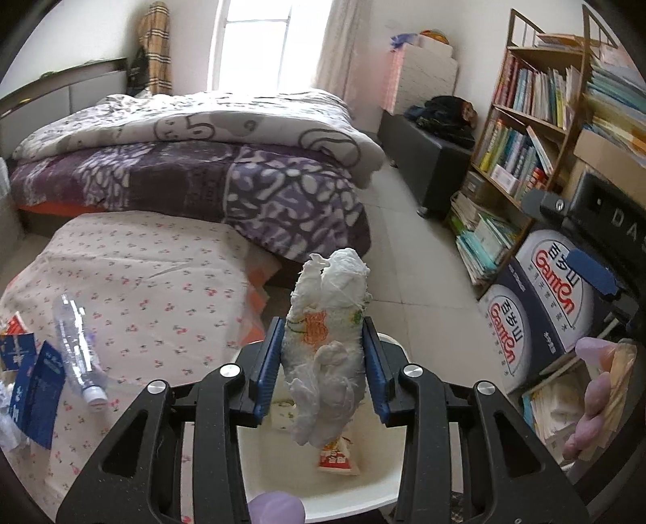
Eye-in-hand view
Is it more than 19 cm from the camera to pixel <248, 369>? True or false?
False

depth from camera for pixel <144, 213>
Roughly 42.8 cm from the viewpoint.

Range to pixel <280, 412>?
39.9 cm from the camera.

Compute the depth of pixel <271, 341> in camera coordinates.
The camera is 10.0 cm from pixel <271, 341>.

From the camera's viewpoint, is pixel <437, 108> closer in than pixel <263, 75>? True or false?
True

Range to pixel <193, 373>?
Looks like 23.5 cm.

